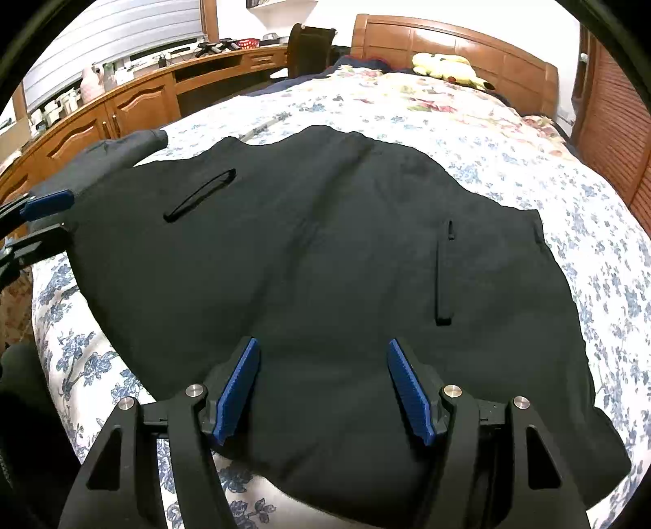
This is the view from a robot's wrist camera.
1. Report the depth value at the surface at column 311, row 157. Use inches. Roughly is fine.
around 9 inches
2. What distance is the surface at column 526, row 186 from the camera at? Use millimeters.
around 316 millimeters
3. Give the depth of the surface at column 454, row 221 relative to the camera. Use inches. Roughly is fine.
around 8 inches
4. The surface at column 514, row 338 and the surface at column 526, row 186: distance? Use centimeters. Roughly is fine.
around 37 centimeters
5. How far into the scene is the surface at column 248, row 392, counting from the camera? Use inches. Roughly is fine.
around 4 inches
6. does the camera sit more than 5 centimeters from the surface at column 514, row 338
yep
